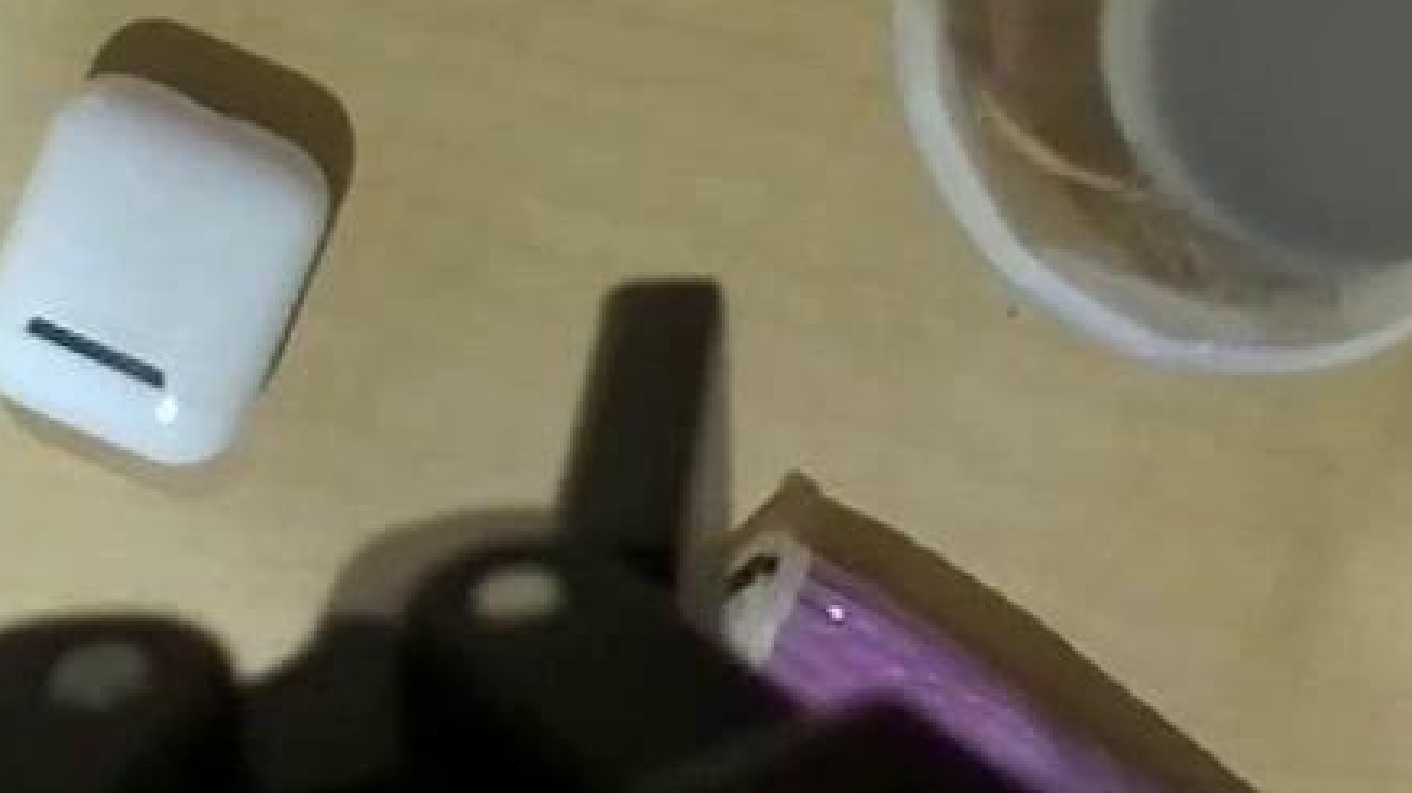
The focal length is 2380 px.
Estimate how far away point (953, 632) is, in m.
0.373
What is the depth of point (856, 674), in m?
0.358
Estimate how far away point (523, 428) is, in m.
0.375
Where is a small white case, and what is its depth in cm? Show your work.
Pixel: (163, 244)
Endpoints: (84, 432), (214, 114)
Span in the image = sqrt((214 - 84)^2 + (432 - 114)^2) = 344 px
Physical span: about 5.1 cm
Depth = focal length * physical span / span in the image = 2380 * 5.1 / 344 = 35.3 cm
